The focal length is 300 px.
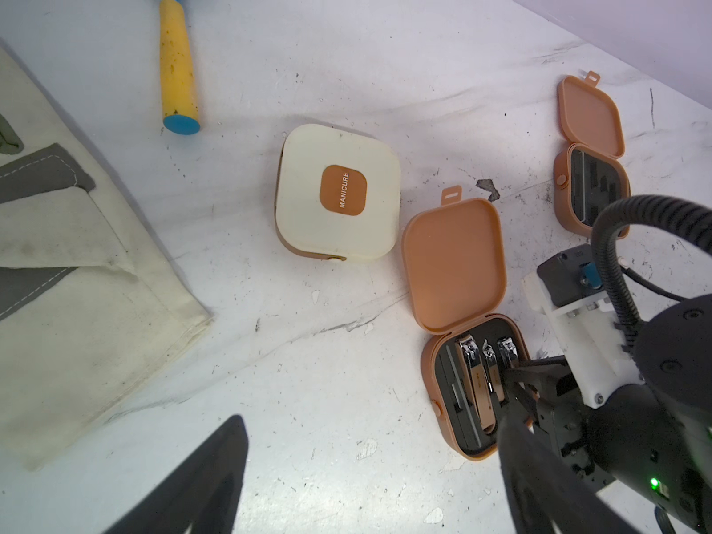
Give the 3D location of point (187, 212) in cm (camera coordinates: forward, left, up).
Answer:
(25.2, 13.4, 4.2)

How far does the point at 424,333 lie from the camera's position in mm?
288

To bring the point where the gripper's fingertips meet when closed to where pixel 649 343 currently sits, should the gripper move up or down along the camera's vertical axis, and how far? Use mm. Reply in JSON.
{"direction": "up", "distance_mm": 19}

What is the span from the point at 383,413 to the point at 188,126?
0.910ft

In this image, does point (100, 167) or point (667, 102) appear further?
point (667, 102)

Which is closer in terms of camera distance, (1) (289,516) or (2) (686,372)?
(2) (686,372)

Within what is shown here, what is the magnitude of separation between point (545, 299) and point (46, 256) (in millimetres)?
343

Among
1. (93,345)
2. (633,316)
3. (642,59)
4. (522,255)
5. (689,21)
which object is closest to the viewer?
(633,316)

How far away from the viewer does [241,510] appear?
22.9 cm

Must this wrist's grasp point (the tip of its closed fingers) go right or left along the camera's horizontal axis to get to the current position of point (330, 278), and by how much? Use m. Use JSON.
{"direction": "left", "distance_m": 0.029}

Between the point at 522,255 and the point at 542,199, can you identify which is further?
the point at 542,199

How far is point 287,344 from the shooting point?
255mm

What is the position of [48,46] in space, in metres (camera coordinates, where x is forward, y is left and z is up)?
(0.247, 0.235, 0.160)

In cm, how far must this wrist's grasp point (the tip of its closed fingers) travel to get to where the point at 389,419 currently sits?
18.8

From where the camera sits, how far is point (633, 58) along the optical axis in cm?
45.4

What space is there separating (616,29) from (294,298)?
1.958 ft

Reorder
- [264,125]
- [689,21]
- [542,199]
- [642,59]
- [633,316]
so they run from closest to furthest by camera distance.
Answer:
[633,316] → [264,125] → [542,199] → [689,21] → [642,59]

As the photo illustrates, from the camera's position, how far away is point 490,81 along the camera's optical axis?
14.30 inches

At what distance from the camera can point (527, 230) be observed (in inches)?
13.45

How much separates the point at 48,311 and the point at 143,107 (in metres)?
0.159

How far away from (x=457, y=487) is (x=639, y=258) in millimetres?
377

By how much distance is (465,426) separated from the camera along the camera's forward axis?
267 mm

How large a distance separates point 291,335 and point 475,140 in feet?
0.938

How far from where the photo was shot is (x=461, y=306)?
0.921 feet

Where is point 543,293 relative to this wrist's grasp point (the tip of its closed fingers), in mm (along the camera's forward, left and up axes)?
(109, -127, 32)

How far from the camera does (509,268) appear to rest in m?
0.327

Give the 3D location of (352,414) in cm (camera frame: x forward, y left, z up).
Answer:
(25.9, 0.2, -11.7)
